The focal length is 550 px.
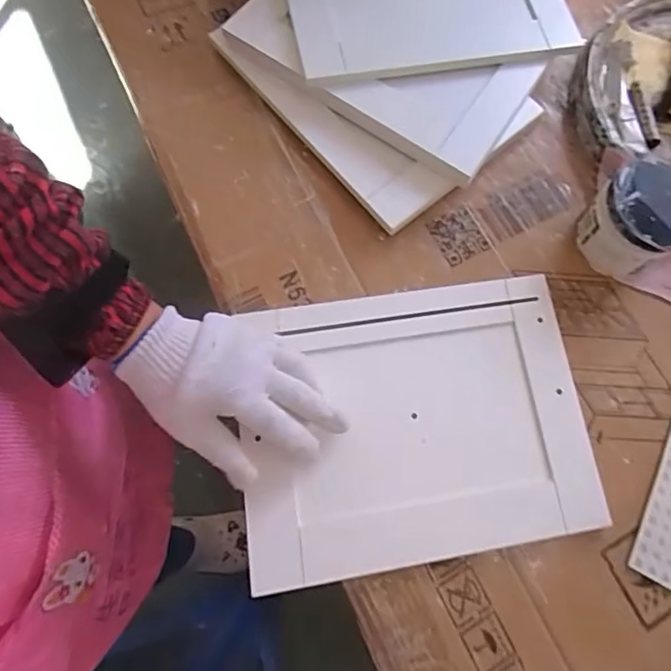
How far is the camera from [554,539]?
1.507 feet

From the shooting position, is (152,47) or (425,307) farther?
(152,47)

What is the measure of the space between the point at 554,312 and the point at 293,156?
292mm

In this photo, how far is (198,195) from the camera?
528mm

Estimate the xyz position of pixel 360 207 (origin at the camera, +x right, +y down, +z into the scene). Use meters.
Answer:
(0.026, -0.129, 0.525)

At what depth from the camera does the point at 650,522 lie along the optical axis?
45.7 centimetres

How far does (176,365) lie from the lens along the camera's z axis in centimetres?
41.1

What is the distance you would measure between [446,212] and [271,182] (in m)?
0.174

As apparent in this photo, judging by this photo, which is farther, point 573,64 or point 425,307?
point 573,64

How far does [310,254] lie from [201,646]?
84.3 cm

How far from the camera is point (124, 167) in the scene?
1344 millimetres

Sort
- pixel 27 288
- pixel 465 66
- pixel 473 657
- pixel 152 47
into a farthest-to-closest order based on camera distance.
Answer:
pixel 152 47 > pixel 465 66 > pixel 473 657 > pixel 27 288

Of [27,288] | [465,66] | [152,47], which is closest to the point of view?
[27,288]

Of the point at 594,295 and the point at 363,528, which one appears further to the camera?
the point at 594,295

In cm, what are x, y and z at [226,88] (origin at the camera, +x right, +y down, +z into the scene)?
(-11.2, -26.0, 55.0)

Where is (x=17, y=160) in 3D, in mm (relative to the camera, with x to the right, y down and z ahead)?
(-195, -111, 344)

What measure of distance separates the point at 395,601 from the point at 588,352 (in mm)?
264

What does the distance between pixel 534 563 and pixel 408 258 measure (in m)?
0.275

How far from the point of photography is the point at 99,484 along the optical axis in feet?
1.783

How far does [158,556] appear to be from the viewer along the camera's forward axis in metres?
0.742

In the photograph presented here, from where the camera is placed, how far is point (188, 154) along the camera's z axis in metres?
0.533

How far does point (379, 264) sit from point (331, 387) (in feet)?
0.409

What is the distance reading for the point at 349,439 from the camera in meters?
0.474
